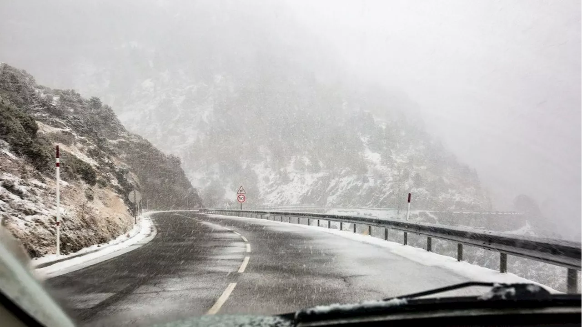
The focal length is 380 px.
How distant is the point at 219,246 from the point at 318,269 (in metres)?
5.14

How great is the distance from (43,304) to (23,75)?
144 feet

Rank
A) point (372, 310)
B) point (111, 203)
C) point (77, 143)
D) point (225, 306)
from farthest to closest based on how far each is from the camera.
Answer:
point (77, 143) > point (111, 203) > point (225, 306) > point (372, 310)

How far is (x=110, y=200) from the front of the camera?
71.9ft

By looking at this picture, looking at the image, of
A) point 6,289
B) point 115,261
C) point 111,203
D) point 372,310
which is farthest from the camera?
point 111,203

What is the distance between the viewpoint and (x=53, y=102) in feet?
119

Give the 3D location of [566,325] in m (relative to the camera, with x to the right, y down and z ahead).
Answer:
(1.57, 0.93, 2.17)

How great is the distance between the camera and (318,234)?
57.9ft

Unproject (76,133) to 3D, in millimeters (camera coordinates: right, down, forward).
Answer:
(-17286, -2383, 30656)

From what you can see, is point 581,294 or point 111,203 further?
point 111,203

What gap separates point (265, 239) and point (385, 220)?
4564mm

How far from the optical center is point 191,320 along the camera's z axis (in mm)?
2781

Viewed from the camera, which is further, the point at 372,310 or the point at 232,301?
the point at 232,301

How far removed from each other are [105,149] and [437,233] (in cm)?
3805

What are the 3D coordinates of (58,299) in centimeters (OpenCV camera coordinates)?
(-175, 103, 287)

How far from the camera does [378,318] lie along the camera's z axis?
2.25m

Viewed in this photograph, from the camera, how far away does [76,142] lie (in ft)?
90.3

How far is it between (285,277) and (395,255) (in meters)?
4.39

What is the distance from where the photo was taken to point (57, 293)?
133 inches

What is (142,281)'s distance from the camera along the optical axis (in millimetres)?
6613

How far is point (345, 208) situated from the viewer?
73500mm

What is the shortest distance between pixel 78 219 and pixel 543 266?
84330 millimetres

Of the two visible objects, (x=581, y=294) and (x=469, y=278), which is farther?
(x=469, y=278)
